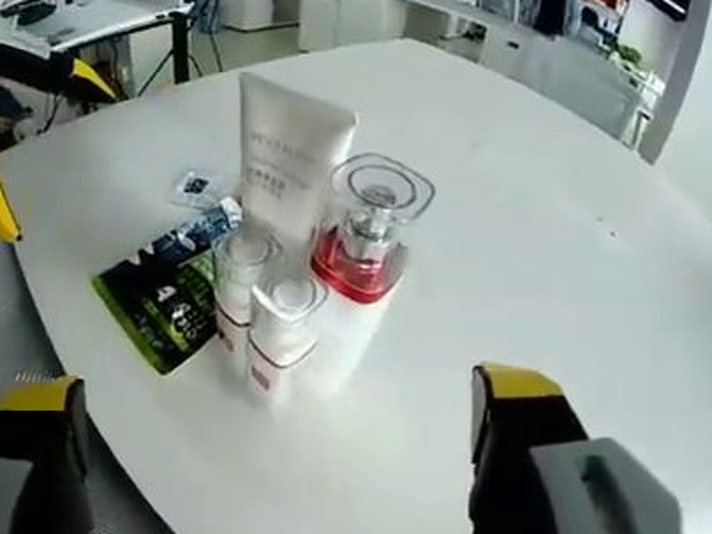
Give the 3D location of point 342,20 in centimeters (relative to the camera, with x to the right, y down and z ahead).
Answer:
(-2.2, -186.2, 238.9)

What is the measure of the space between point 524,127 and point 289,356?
696mm

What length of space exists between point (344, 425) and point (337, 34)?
2.96m

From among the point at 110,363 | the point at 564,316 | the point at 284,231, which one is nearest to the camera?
the point at 284,231

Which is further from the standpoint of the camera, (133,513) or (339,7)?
(339,7)

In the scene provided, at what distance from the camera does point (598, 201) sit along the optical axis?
52.5 cm

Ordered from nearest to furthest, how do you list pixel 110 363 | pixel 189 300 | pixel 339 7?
pixel 110 363, pixel 189 300, pixel 339 7

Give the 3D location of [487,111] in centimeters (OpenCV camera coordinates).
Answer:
(27.8, -29.7, 67.3)

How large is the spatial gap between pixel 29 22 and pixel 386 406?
831mm

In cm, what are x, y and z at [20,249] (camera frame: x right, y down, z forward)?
(-31.2, -0.4, 24.5)

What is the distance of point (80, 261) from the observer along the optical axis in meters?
0.26

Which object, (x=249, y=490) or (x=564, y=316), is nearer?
(x=249, y=490)

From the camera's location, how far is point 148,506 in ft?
0.54

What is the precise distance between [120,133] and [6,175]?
0.566 feet

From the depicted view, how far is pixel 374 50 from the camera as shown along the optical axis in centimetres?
83.2

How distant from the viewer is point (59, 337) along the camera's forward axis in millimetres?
211

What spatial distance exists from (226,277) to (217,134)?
0.34 meters

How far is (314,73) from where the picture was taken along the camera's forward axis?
0.64m

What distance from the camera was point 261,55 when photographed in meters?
2.58

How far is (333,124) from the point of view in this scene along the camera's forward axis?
132 mm

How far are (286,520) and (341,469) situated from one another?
0.05 m

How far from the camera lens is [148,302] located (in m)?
0.25

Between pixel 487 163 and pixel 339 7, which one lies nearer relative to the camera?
pixel 487 163
